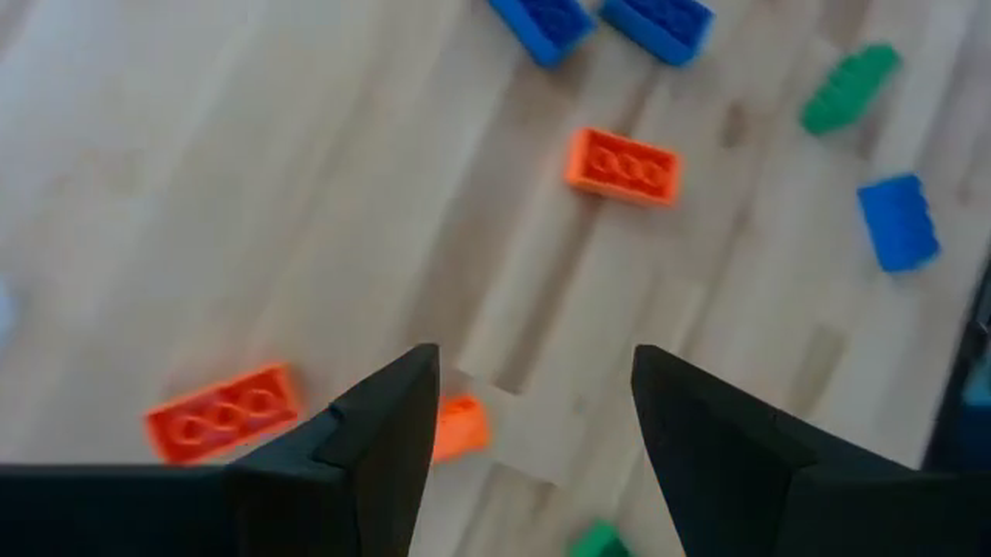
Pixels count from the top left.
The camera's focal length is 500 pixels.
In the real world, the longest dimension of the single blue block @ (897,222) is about 6.5cm.
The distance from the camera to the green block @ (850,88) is 32.8cm.
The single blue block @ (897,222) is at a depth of 34.8cm.
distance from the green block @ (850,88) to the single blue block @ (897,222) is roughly 10.0cm
